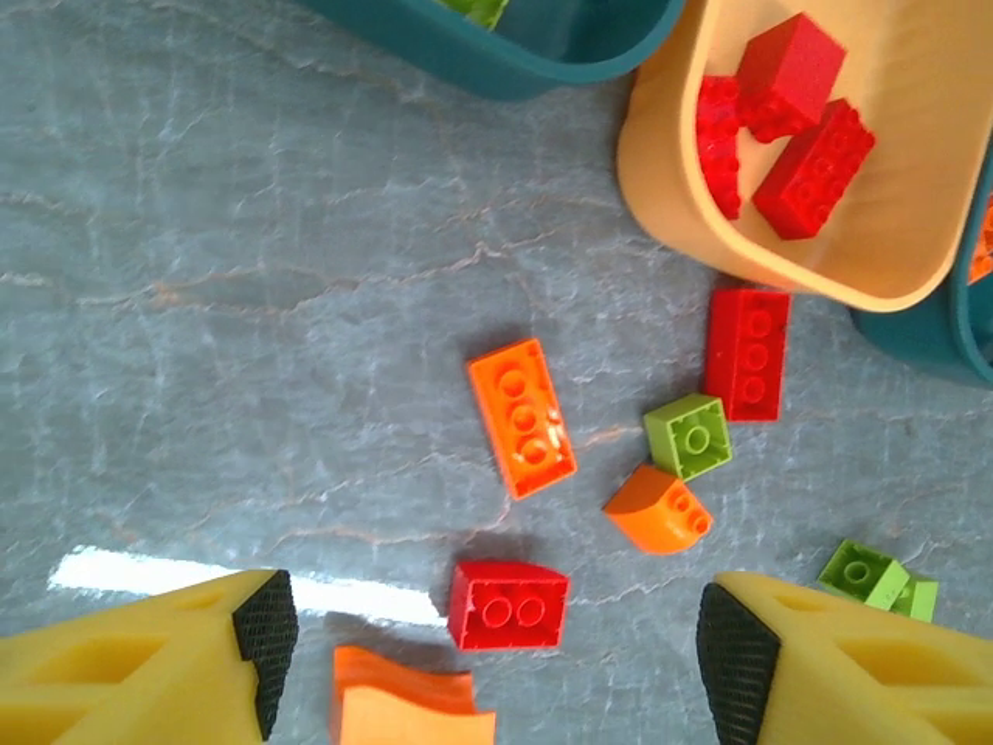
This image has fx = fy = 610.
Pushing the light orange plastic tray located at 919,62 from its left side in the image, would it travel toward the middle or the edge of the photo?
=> the edge
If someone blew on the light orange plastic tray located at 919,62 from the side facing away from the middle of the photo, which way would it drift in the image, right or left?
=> left
